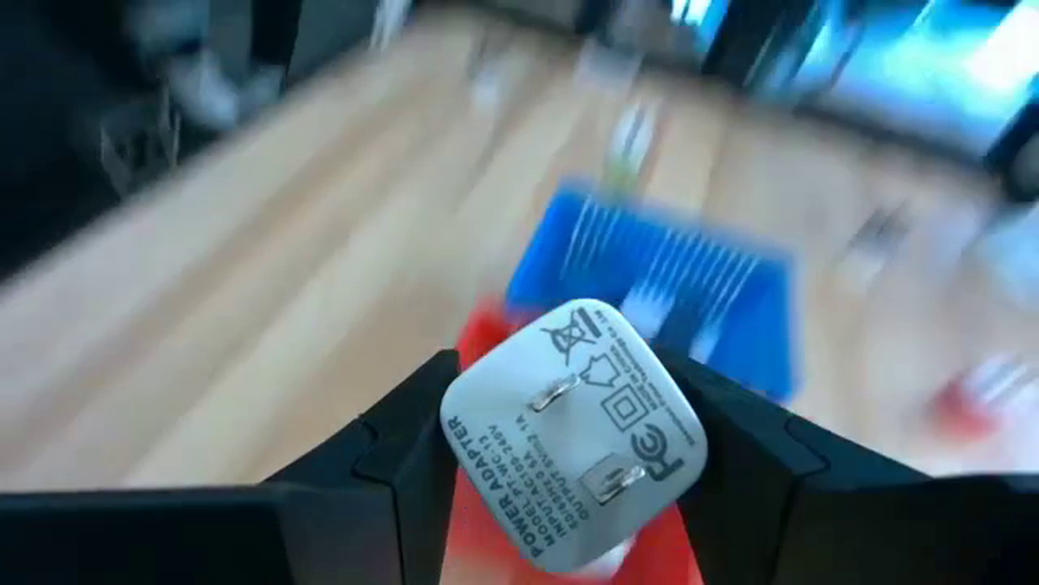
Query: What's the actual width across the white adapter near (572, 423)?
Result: 0.03 m
